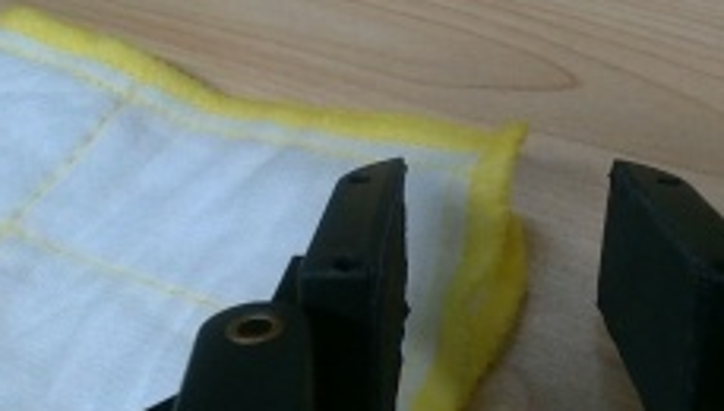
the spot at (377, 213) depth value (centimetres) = 8.3
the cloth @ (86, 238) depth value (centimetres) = 15.0
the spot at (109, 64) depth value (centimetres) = 16.9
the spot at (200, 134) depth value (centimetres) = 15.5
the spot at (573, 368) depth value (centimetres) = 11.1
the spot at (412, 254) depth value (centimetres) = 10.9
